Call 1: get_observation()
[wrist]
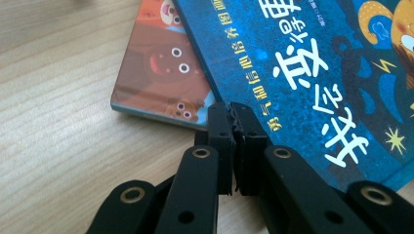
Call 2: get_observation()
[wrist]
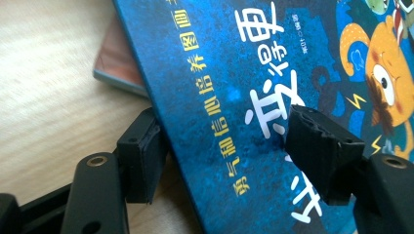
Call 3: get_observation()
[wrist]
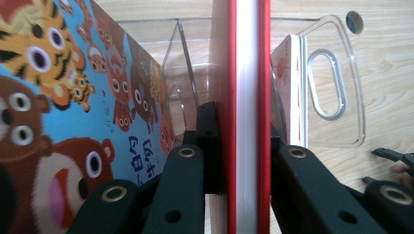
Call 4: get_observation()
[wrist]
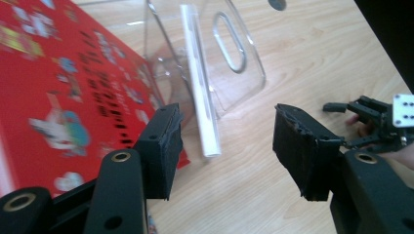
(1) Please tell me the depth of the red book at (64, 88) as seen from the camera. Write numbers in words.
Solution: Fifteen centimetres.
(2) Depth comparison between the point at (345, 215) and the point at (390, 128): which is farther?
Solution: The point at (390, 128).
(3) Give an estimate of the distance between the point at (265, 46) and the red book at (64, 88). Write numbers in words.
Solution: Thirty-eight centimetres.
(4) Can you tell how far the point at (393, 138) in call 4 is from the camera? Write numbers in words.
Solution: Thirty-five centimetres.
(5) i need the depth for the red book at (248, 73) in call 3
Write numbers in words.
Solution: Seven centimetres.
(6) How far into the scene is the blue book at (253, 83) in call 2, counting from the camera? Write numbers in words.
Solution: Nine centimetres.
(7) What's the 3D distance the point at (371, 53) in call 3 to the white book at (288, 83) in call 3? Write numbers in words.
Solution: Thirty-seven centimetres.
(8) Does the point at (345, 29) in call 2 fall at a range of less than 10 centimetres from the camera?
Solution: No.
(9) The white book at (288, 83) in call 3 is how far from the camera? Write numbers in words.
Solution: Twenty-one centimetres.
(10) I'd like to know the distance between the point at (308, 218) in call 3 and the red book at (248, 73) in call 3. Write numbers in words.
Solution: Four centimetres.
